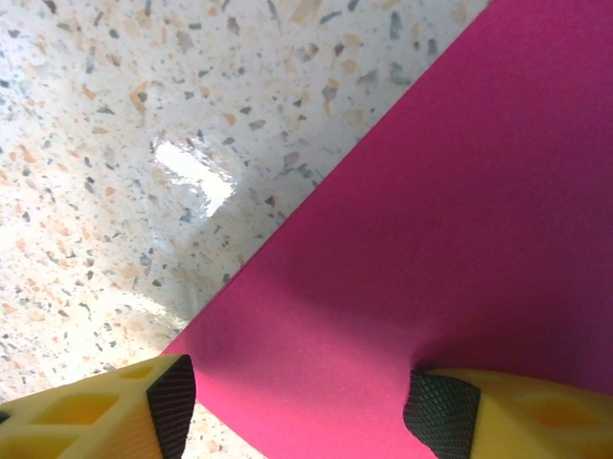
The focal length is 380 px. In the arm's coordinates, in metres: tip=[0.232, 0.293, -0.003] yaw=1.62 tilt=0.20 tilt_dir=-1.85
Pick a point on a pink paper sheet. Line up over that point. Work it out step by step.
Pink paper sheet: at (454, 244)
Where the gripper would land: (313, 372)
Offset right in the image: about 0.028 m
Offset up in the image: about 0.038 m
Image right, in the arm's axes = (cos(yaw), sin(yaw)) = (cos(1.62), sin(1.62)) = (-0.049, 0.999)
Image up, in the arm's axes = (-sin(yaw), cos(yaw)) = (-0.999, -0.049)
Move = offset right * image right + offset up * image up = 0.028 * (-0.049, 0.999) + 0.038 * (-0.999, -0.049) = (-0.039, 0.026) m
Target = tip + move = (0.232, 0.293) + (-0.039, 0.026) = (0.193, 0.319) m
Distance to move = sqrt((-0.039)^2 + 0.026^2) = 0.047 m
Lined up already (within 0.02 m)? 0.047 >= 0.02, so no
